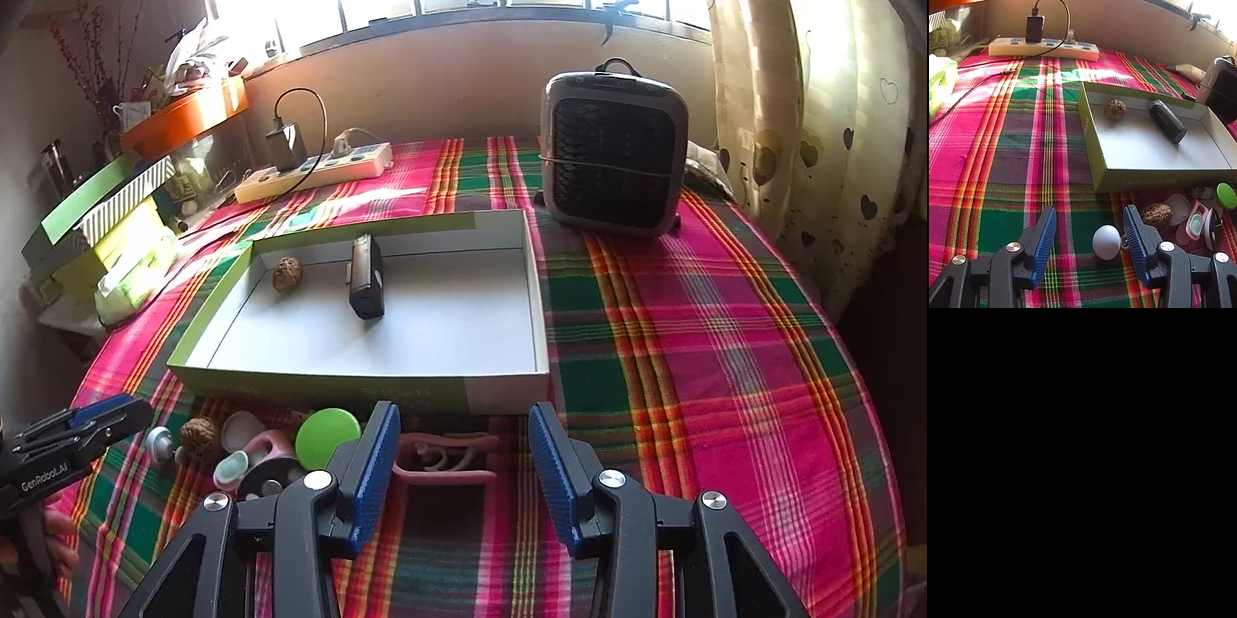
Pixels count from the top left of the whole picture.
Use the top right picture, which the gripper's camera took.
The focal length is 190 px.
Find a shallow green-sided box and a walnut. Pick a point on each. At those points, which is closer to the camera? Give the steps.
Shallow green-sided box: at (1160, 182), depth: about 17.1 cm
Walnut: at (1115, 110), depth: about 23.0 cm
Comparison: 17.1 < 23.0
Closer: shallow green-sided box
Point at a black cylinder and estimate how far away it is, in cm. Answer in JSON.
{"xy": [1167, 125], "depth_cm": 23.9}
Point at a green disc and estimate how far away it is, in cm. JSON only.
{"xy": [1226, 196], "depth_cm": 16.3}
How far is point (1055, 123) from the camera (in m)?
0.222
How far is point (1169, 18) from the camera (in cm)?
45.5
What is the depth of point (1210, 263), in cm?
6.4
